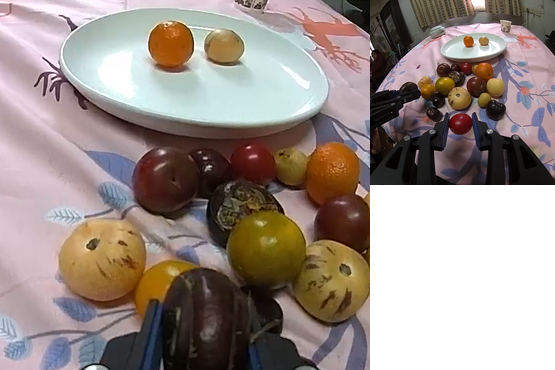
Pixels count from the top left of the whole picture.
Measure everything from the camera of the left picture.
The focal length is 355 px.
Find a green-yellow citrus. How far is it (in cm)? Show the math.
Pixel: (267, 248)
Edge pixels: (229, 234), (301, 263)
Size in pixels = sqrt((301 - 229)**2 + (263 - 234)**2) = 78 px
Real size ~ 3.8 cm
Distance = focal length * real size / size in pixels = 355 * 3.8 / 78 = 17.3 cm
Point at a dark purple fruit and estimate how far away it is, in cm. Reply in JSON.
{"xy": [206, 336], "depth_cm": 9.0}
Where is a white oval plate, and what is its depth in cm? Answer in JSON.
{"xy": [113, 77], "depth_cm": 30.2}
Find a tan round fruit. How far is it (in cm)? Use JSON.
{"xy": [223, 47], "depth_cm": 33.4}
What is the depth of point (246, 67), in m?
0.352
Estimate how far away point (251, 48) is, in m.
0.378
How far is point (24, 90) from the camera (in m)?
0.282
